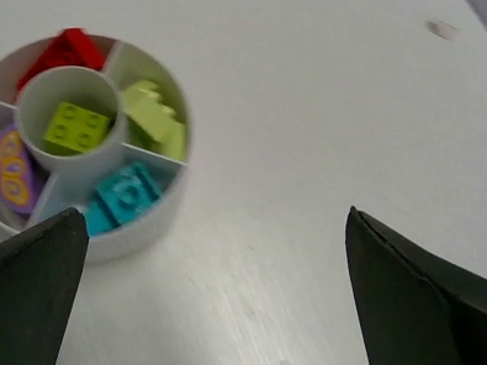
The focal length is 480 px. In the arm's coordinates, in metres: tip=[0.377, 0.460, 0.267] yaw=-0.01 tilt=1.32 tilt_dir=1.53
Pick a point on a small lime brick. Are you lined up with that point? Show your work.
Small lime brick: at (78, 130)
Spot straight below the gripper: (186, 319)
Offset right in the picture ~ -0.079 m
Offset up in the picture ~ 0.103 m
Picture right, in the arm's axes = (cos(yaw), sin(yaw)) = (cos(-0.01), sin(-0.01)) = (1.000, -0.010)
Picture up, in the arm's axes = (-sin(yaw), cos(yaw)) = (0.010, 1.000)
Move = offset right * picture right + offset up * picture up = -0.079 * (1.000, -0.010) + 0.103 * (0.010, 1.000) = (-0.078, 0.104) m
New position = tip + move = (0.377, 0.460) + (-0.078, 0.104) = (0.299, 0.564) m
Distance to move = sqrt((-0.078)**2 + 0.104**2) = 0.130 m
Lined up (within 0.02 m)? 0.130 >= 0.02, so no
